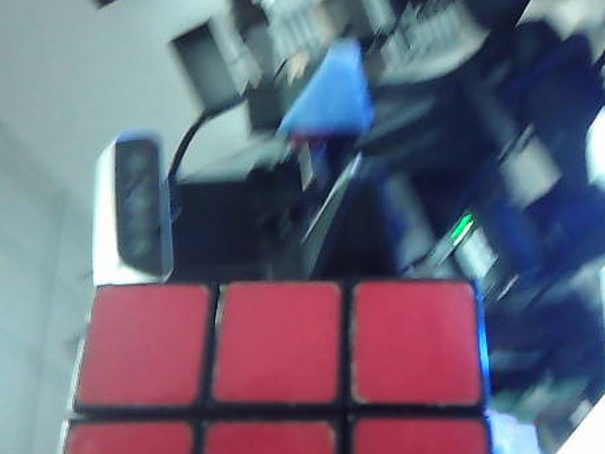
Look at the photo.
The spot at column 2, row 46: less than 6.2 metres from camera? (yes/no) Yes
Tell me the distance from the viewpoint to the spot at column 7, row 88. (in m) Roughly 3.613 metres
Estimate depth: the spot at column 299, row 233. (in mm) Roughly 282 millimetres
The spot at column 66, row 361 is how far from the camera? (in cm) Roughly 338.5 centimetres
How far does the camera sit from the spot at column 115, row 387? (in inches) Roughly 3.5 inches
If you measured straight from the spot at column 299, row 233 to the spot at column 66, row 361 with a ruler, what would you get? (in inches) Roughly 134.8 inches
